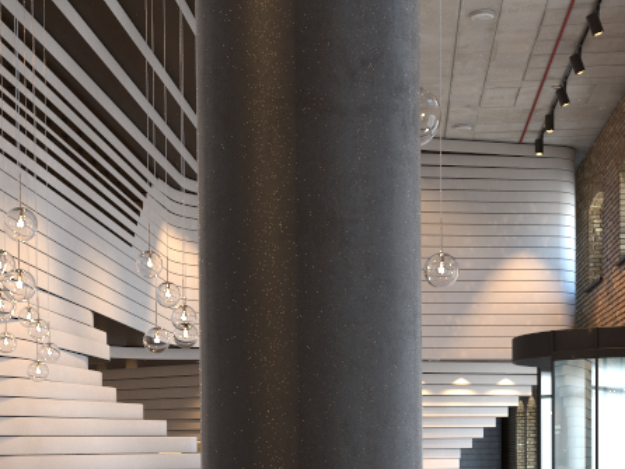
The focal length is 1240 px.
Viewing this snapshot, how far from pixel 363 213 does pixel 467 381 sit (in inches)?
760

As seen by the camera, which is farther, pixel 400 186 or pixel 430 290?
pixel 430 290

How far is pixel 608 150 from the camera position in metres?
19.1

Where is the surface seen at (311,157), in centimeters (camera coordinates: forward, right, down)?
(197, 0, -11)

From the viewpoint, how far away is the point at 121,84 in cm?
1447

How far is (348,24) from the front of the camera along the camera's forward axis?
6.61ft

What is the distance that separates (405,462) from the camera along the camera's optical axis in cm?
196

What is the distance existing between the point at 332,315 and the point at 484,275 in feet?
60.7

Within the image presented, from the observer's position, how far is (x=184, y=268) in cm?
1916

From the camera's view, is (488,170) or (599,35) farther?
(488,170)

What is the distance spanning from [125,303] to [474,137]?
7033mm

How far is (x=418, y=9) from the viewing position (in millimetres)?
2158

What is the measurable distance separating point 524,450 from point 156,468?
20.4 m

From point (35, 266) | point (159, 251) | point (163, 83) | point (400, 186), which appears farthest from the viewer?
point (159, 251)

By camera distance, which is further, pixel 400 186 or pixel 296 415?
pixel 400 186

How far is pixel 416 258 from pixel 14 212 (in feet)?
14.5

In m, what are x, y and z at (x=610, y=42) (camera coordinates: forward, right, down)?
(15.76, 3.57, -2.24)

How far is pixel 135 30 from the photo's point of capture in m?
13.7

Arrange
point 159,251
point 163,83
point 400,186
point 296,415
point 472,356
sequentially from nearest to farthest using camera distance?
point 296,415 → point 400,186 → point 163,83 → point 159,251 → point 472,356

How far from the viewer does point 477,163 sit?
20.4 meters

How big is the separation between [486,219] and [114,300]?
7.47m

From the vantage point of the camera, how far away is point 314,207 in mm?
1956

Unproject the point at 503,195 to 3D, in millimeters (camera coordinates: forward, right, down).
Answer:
(20466, 3066, -594)
